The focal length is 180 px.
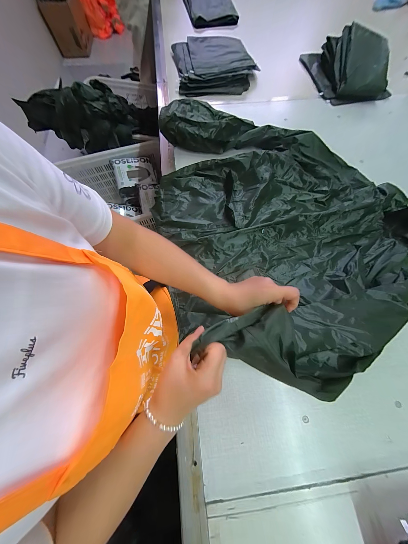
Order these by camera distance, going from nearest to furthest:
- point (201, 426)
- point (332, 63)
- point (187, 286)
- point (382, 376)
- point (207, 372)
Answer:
point (207, 372) → point (187, 286) → point (201, 426) → point (382, 376) → point (332, 63)

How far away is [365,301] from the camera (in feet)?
1.22

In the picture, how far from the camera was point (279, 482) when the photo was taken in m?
0.37

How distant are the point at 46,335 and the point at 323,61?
1.41m

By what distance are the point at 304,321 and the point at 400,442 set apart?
0.37 metres

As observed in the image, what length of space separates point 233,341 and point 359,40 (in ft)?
4.31

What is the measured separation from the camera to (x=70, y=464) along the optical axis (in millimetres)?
144

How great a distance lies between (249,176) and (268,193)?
88mm

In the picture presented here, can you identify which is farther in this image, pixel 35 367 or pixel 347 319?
pixel 347 319

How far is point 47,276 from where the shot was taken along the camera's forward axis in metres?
0.15

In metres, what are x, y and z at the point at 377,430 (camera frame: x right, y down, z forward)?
(0.381, 0.350, 0.398)

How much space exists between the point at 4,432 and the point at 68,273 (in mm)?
113

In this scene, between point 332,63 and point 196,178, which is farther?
point 332,63

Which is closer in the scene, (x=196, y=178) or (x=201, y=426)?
(x=201, y=426)

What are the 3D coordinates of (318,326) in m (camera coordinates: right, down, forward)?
(0.201, 0.097, 0.318)

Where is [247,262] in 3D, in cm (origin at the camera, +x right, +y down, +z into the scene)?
(12.6, -2.7, 51.9)

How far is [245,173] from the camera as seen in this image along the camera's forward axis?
23.95 inches

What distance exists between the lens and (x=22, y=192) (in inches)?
5.70

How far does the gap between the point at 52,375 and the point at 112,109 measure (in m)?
1.53

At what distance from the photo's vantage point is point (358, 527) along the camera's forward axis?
34.9cm

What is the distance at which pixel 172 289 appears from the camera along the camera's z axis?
1.566ft

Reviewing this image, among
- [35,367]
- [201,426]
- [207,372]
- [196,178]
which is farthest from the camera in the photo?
[196,178]

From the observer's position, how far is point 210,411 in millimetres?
404
